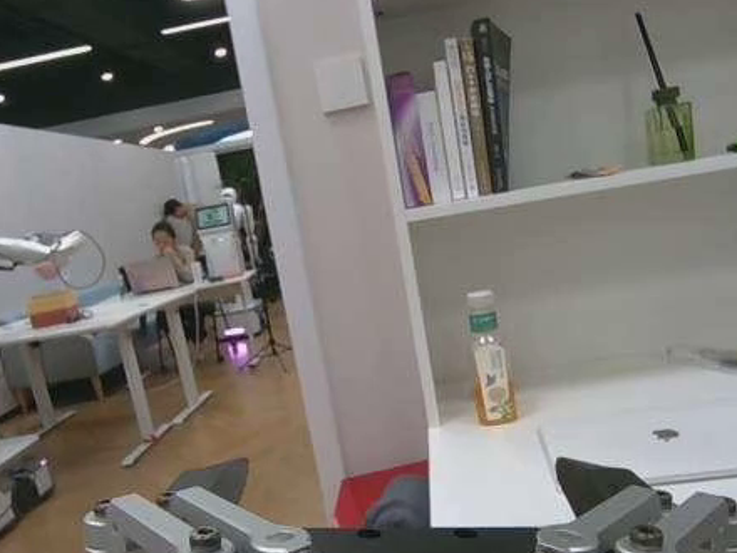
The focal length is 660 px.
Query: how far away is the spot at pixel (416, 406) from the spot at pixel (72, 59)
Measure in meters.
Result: 6.3
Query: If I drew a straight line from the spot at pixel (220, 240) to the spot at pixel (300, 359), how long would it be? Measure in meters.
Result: 3.9
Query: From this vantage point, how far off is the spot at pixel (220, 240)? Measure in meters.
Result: 5.1
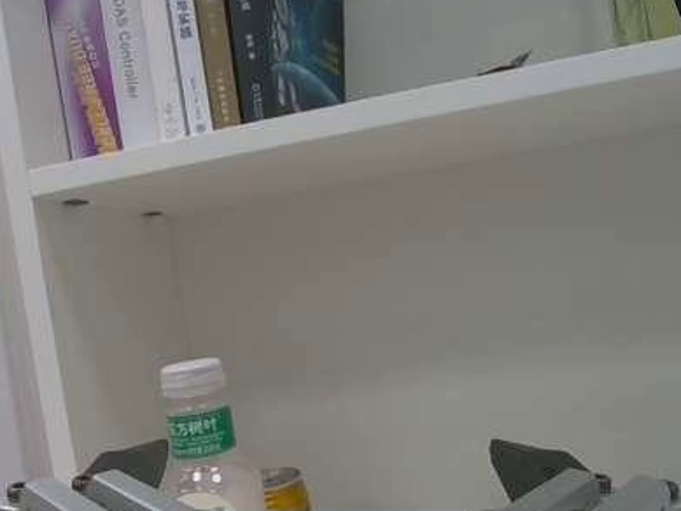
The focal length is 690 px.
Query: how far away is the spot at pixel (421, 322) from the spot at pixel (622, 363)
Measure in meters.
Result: 0.2
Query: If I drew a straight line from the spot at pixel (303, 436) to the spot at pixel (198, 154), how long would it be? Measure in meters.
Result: 0.3
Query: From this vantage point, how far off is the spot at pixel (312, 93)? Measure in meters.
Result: 0.6
